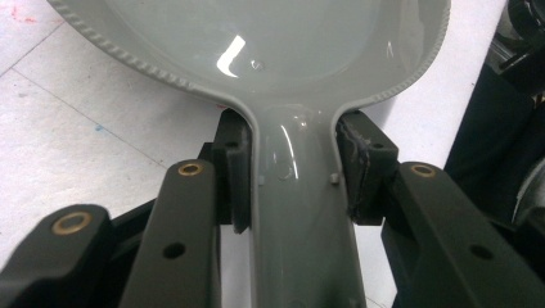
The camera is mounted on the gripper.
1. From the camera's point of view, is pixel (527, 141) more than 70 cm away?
No
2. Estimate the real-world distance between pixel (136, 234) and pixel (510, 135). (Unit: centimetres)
36.0 cm
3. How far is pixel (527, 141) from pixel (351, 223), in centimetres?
30.0 cm
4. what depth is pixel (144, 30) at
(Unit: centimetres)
10.5 cm
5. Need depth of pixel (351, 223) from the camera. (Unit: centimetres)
8.7 cm
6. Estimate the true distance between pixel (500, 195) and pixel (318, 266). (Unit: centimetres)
26.8 cm
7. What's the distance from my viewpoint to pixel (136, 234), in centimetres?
7.0 cm
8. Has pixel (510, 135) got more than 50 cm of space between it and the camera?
No
